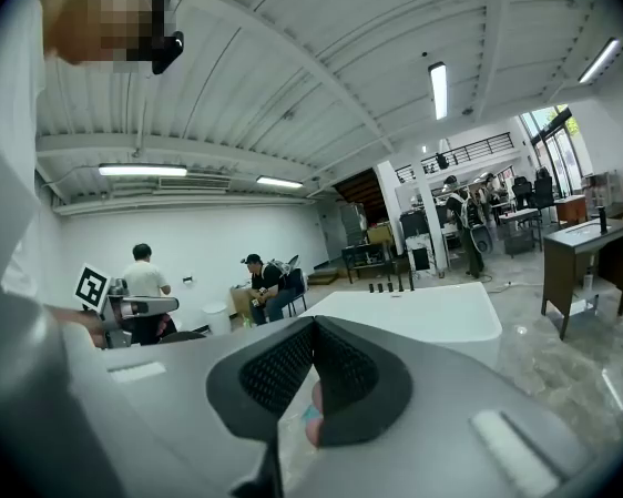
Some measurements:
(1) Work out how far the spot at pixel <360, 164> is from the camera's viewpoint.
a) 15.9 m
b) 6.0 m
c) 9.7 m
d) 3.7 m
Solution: d) 3.7 m
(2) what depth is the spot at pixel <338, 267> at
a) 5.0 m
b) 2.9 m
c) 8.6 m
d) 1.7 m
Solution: a) 5.0 m
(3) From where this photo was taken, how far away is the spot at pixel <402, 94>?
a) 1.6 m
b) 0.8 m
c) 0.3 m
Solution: a) 1.6 m
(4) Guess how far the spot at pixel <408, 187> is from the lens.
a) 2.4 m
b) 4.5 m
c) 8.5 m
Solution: b) 4.5 m
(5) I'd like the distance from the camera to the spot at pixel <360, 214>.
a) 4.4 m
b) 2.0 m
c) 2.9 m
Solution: a) 4.4 m
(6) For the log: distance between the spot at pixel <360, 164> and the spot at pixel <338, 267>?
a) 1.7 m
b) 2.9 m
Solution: b) 2.9 m
